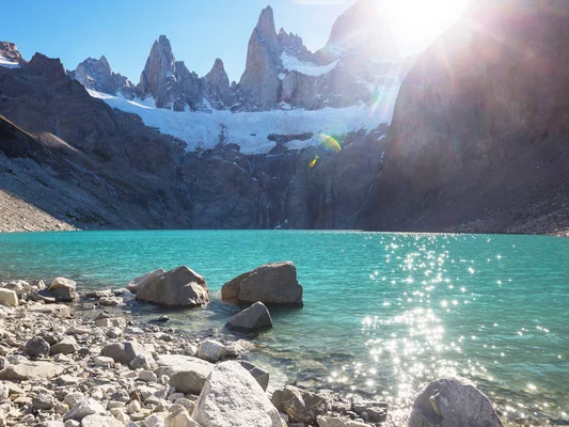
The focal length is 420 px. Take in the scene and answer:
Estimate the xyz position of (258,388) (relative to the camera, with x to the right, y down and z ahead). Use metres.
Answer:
(-0.39, 2.69, 6.49)

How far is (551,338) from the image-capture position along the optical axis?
12.1 metres

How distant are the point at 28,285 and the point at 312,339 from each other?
48.6 feet

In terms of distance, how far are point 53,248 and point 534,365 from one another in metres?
49.4

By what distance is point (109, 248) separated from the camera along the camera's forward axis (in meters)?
50.3

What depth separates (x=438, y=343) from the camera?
39.7 feet

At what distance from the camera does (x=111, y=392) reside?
7772 mm

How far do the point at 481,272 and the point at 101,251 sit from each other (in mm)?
37218

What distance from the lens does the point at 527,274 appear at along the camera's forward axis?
25.7 m

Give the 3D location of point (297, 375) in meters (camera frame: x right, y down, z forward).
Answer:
(0.30, 3.81, 9.93)

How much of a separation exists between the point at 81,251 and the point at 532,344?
43.5 meters

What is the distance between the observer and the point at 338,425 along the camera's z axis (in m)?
7.13

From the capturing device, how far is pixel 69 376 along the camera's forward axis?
844cm

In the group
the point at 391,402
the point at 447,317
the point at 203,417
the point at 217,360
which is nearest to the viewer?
the point at 203,417

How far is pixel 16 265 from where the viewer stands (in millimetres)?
30989

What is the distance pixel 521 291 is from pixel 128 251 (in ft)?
126

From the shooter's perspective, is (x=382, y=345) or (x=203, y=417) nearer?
(x=203, y=417)

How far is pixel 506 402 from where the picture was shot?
26.8 ft

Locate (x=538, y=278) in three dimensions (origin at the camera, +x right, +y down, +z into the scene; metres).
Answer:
(14.65, 3.73, 24.35)

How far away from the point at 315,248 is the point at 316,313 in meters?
35.5

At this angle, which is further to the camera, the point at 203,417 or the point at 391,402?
the point at 391,402

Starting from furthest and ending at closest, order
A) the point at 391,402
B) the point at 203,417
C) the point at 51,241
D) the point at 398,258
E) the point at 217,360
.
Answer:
the point at 51,241 > the point at 398,258 > the point at 217,360 > the point at 391,402 > the point at 203,417
